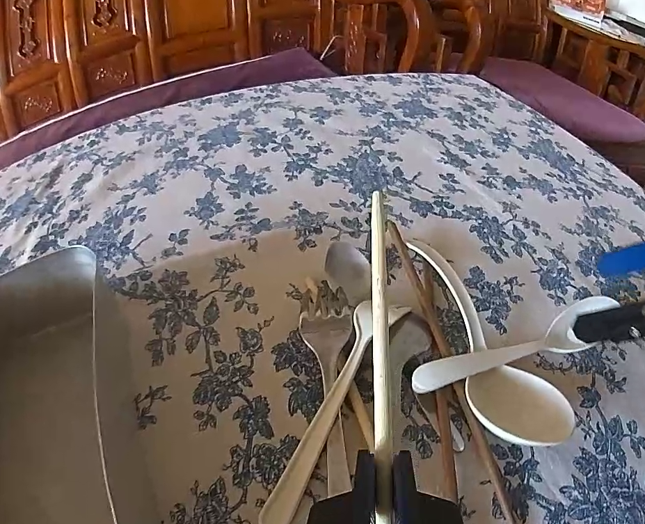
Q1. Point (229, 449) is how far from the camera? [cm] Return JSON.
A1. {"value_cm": 18.5}

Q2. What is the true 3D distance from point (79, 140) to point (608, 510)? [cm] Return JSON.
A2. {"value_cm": 63.4}

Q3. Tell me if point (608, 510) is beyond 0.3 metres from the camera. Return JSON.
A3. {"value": false}

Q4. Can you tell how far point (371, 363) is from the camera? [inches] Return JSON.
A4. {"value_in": 8.7}

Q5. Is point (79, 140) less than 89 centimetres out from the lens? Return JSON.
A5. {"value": true}

